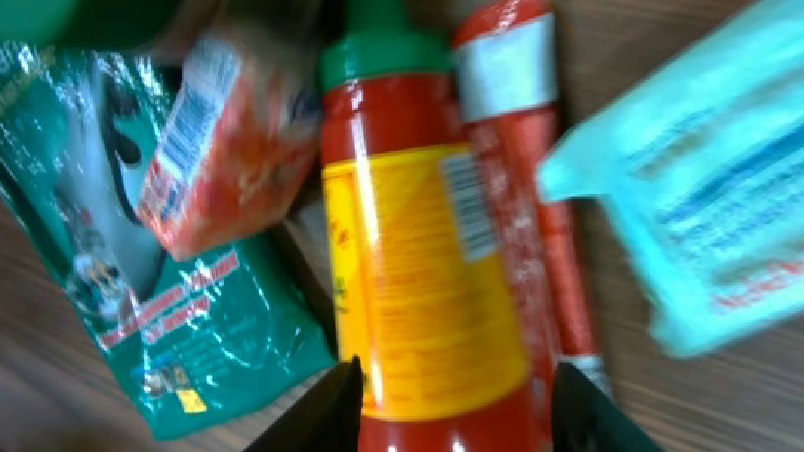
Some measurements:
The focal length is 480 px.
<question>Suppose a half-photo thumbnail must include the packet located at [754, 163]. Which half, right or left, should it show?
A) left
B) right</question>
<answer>B)</answer>
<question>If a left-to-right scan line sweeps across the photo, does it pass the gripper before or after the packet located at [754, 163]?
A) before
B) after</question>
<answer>A)</answer>
